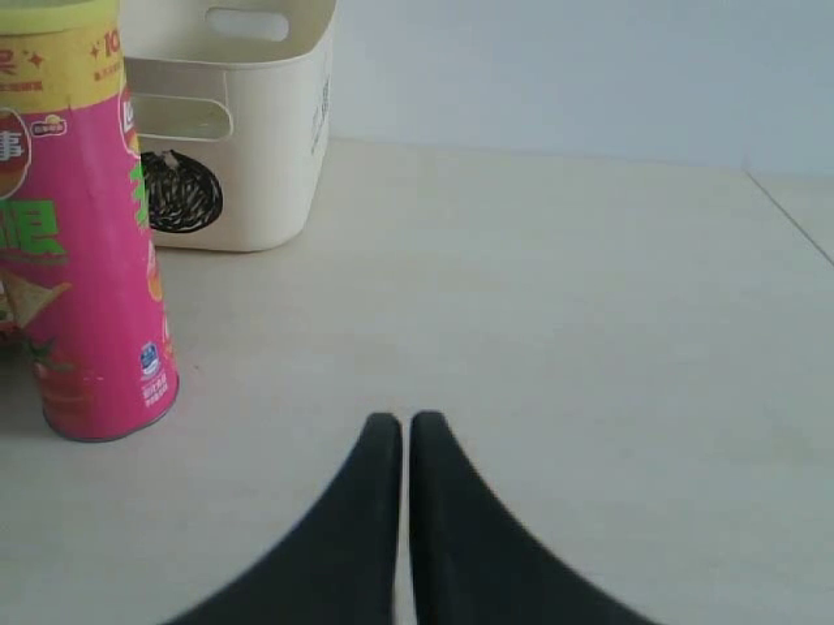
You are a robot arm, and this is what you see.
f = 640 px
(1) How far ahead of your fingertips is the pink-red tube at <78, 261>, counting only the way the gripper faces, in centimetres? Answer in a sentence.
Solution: To be level with the pink-red tube at <78, 261>, the gripper must still advance 15.3 cm.
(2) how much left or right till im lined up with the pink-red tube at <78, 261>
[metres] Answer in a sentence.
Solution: I need to move sideways to line up with the pink-red tube at <78, 261>, and the move is 0.136 m left.
